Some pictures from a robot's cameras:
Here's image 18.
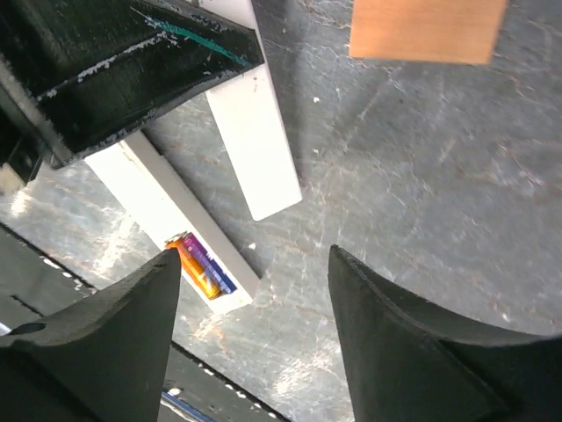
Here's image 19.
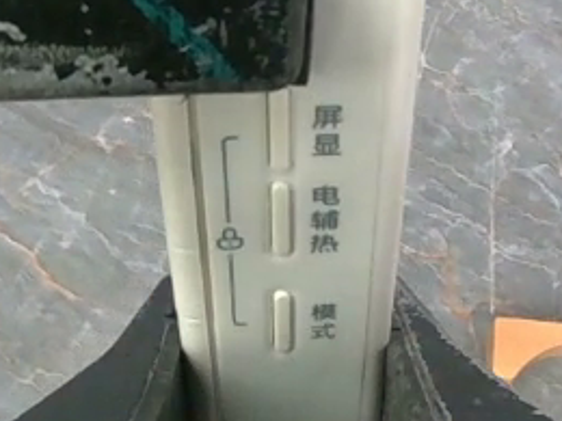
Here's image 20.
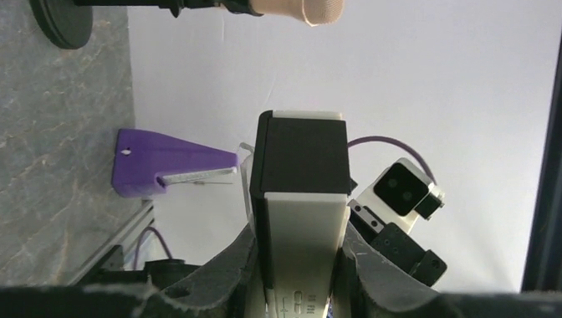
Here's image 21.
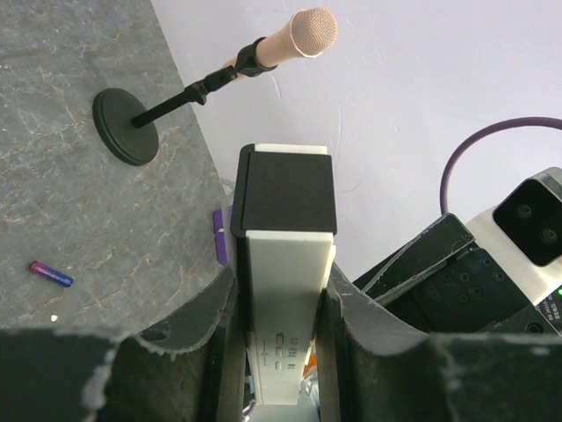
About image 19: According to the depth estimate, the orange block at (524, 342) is 37.4 centimetres from the camera.
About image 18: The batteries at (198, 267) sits 22.2 centimetres from the camera.
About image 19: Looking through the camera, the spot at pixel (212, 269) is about 10.0 centimetres away.
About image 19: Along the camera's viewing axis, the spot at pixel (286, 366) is 11.1 centimetres out.
